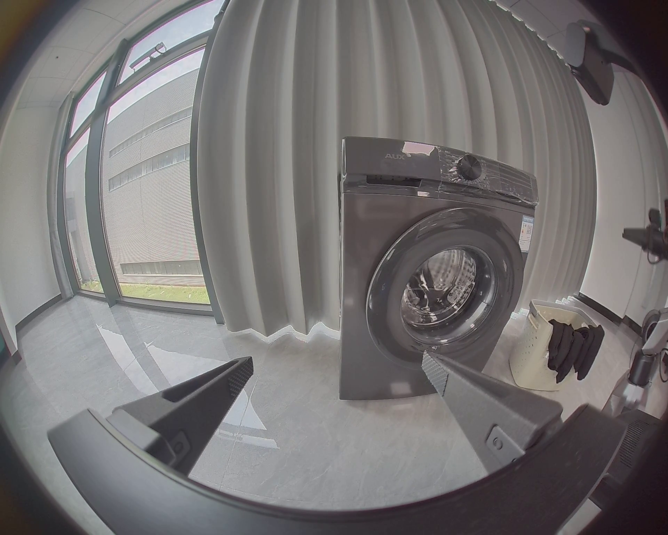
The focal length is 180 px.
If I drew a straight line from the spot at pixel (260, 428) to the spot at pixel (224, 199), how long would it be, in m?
My estimate is 0.958 m.
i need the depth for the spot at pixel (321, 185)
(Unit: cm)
Close to 75.4 cm.
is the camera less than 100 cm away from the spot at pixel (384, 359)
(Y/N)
Y
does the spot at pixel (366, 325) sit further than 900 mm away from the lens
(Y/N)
N
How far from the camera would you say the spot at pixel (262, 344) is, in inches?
That's 35.7 in.
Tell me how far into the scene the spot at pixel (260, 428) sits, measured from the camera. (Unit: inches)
Roughly 18.8 in.
